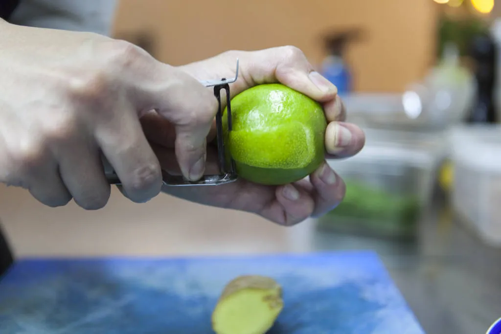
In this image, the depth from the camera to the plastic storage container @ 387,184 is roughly 0.800 m.
